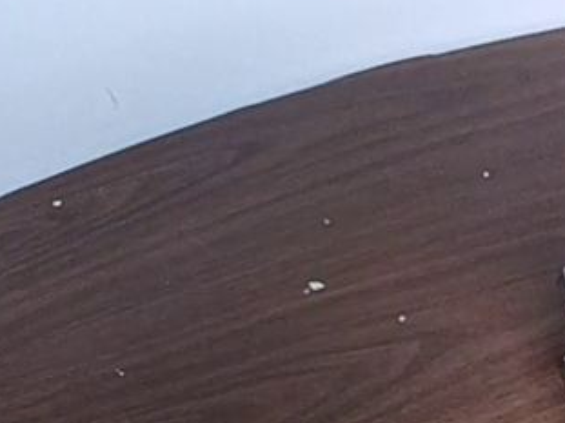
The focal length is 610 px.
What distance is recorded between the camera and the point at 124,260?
39.7cm

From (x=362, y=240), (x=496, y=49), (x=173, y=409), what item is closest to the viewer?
(x=173, y=409)

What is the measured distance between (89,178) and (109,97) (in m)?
0.064

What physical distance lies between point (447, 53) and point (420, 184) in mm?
148

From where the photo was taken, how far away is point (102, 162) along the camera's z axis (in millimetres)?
463

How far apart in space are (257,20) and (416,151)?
0.147 m

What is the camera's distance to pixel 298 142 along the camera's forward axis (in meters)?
0.437

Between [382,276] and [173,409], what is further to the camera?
[382,276]

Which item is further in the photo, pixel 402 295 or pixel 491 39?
pixel 491 39

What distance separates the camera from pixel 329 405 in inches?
12.24

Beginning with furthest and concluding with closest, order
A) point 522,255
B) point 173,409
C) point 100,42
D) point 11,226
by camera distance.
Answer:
point 11,226 > point 100,42 > point 522,255 > point 173,409

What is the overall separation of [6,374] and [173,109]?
22.7 cm

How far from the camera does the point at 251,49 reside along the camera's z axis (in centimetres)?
44.5

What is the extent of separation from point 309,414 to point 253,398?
0.033m

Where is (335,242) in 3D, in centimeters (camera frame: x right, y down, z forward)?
(3.3, 1.9, 37.7)

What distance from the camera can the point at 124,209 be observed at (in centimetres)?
42.6

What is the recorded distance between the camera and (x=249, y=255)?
382mm

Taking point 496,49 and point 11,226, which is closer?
point 11,226

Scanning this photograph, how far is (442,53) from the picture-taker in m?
0.482

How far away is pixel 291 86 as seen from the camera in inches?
18.81

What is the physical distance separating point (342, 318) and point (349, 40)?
22.5 centimetres

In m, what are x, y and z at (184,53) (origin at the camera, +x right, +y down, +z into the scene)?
(-0.072, -0.114, 0.430)

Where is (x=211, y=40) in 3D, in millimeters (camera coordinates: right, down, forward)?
(-52, -122, 429)
